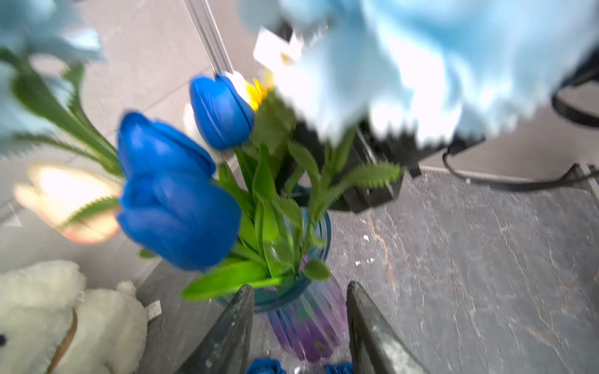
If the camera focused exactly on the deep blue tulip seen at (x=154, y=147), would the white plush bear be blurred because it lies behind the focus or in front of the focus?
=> behind the focus
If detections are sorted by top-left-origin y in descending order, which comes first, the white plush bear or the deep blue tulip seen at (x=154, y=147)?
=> the white plush bear
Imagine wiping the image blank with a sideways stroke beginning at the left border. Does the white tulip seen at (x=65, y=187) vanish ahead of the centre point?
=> yes
